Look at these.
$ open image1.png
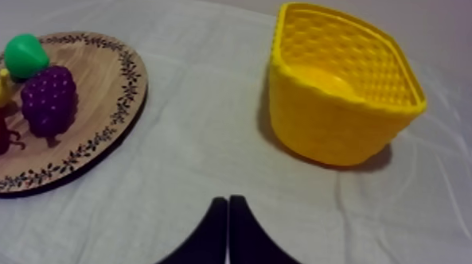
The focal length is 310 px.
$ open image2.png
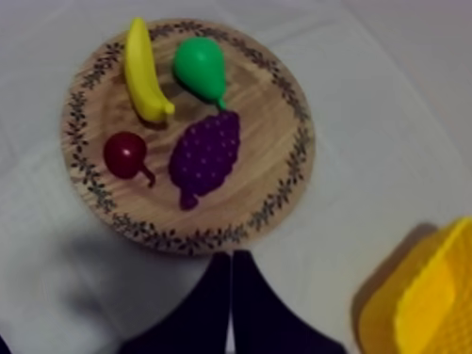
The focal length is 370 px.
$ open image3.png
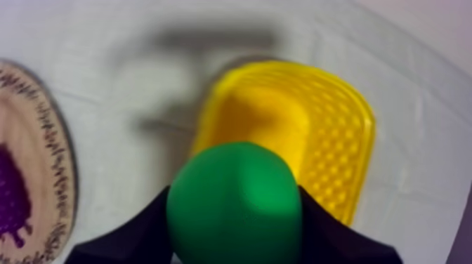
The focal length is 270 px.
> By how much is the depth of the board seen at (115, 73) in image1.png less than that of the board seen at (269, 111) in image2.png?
7.7 cm
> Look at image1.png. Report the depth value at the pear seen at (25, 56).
~34.8 cm
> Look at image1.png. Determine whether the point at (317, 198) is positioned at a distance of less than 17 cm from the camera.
nope
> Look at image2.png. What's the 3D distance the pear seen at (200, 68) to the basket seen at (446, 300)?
~48.8 cm
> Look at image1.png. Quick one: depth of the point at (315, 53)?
~47.5 cm
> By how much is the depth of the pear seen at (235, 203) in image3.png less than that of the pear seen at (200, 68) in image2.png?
32.3 cm
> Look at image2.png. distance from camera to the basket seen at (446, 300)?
~47.3 cm
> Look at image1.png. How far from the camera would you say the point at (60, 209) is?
~25.2 cm
